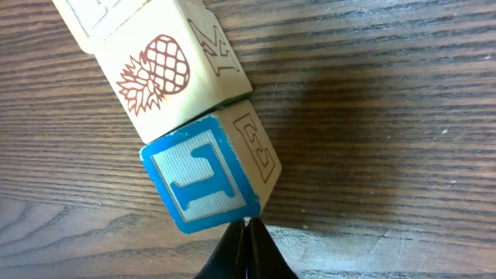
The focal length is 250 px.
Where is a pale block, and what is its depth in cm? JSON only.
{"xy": [212, 163], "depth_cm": 7.1}
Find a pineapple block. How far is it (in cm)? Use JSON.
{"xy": [167, 60], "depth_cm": 6.6}
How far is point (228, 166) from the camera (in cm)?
7.0
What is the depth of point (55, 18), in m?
0.110
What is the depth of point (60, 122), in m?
0.125
